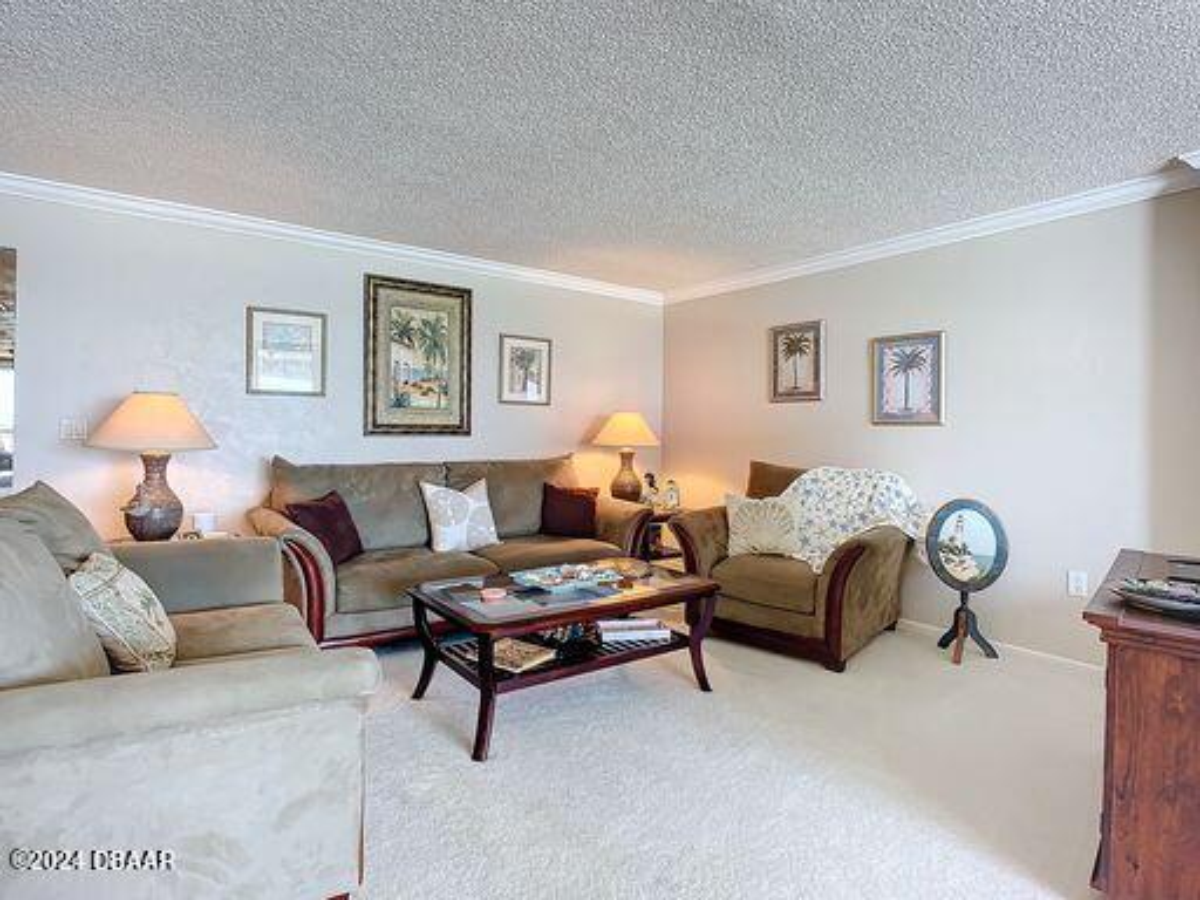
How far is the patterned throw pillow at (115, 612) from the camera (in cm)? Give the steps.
Edges: (95, 552), (156, 671)
Physical span: about 34.9 cm
Span in the image = sqrt((156 - 95)^2 + (671 - 552)^2) = 134 px
Focal length: about 690 px
Depth = focal length * physical span / span in the image = 690 * 34.9 / 134 = 179.7 cm
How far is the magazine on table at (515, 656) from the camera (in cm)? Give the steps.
Edges: (463, 644), (546, 664)
Physical span: about 33.4 cm
Span in the image = sqrt((546 - 463)^2 + (664 - 644)^2) = 85 px
Depth = focal length * physical span / span in the image = 690 * 33.4 / 85 = 271.1 cm
